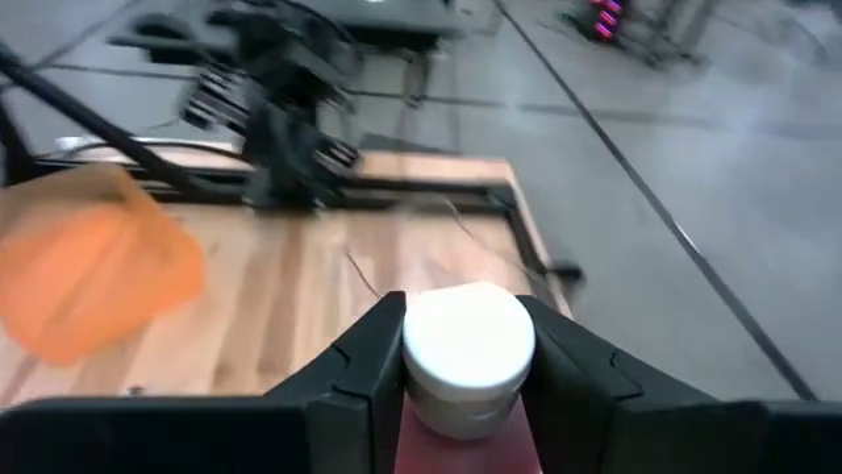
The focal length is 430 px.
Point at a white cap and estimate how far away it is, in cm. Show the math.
Position in the image: (469, 331)
Endpoints: (404, 347), (534, 337)
Size in pixels = sqrt((534 - 404)**2 + (347 - 337)**2) = 130 px
True size ~ 2.6 cm
Distance = focal length * true size / size in pixels = 430 * 2.6 / 130 = 8.6 cm
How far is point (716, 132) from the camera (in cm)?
317.5
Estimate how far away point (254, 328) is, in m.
0.513
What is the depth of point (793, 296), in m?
1.979
